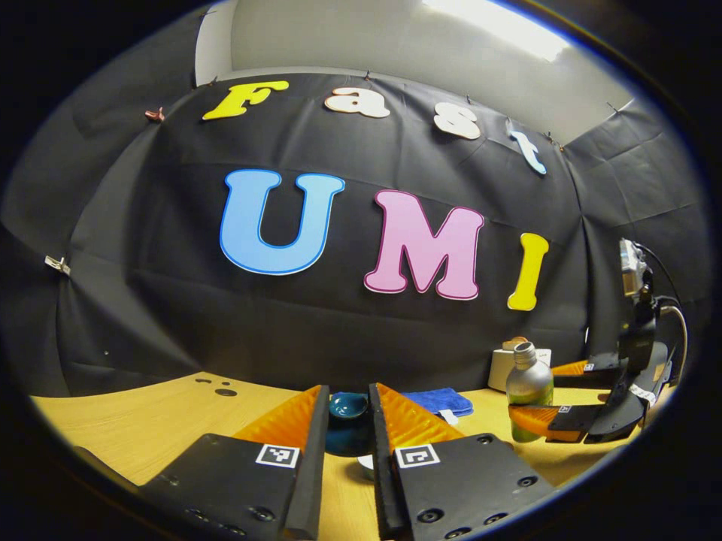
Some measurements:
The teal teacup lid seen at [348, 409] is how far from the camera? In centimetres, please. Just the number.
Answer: 10.6
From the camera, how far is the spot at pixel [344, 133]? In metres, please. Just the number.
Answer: 0.737
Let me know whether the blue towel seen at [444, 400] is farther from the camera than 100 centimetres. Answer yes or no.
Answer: no
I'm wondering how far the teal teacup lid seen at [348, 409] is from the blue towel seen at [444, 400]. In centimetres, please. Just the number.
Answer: 55.8
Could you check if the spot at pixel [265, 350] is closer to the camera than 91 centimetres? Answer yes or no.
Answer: yes
